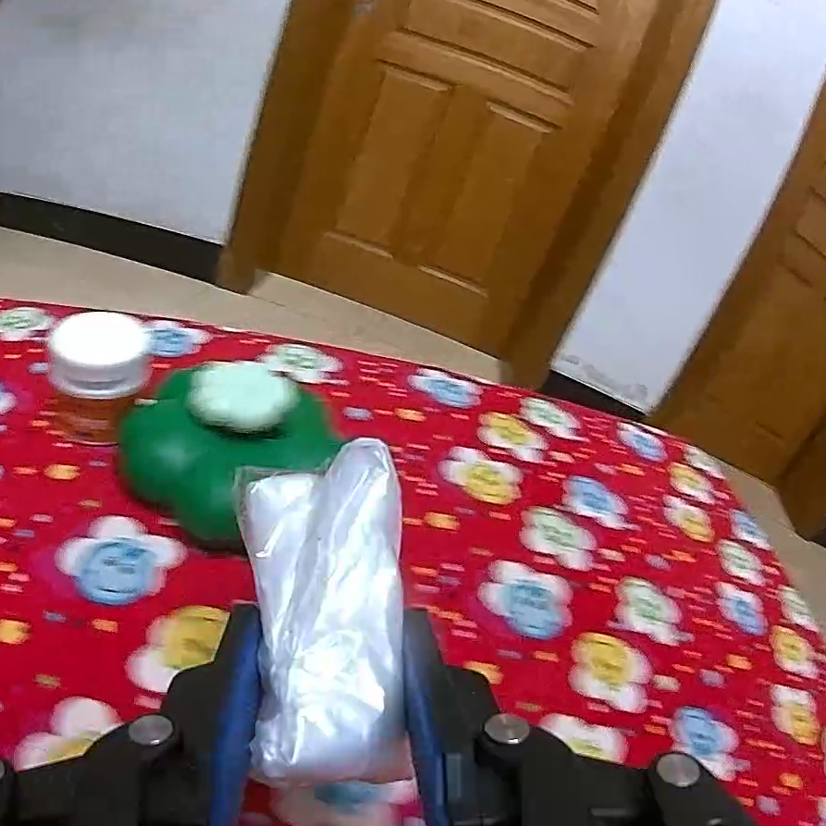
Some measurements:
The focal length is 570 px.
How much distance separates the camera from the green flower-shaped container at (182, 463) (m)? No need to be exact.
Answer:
0.20 m
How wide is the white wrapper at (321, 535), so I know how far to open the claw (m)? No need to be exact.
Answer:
0.03 m
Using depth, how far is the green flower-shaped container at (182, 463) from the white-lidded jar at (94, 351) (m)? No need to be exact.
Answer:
0.06 m
